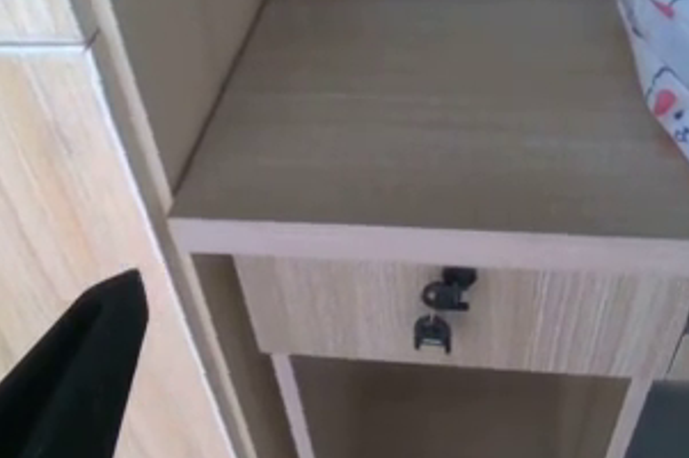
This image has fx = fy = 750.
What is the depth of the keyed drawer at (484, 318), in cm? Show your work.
Physical size ≈ 28.7 cm
Opposite edges: (250, 307), (680, 328)
Apparent size = sqrt((680 - 250)^2 + (328 - 307)^2) = 431 px
Distance from the camera = focal length * physical size / apparent size = 750 * 28.7 / 431 = 49.9 cm
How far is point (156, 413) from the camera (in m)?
0.629
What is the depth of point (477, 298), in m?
0.487
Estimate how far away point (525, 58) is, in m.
0.540
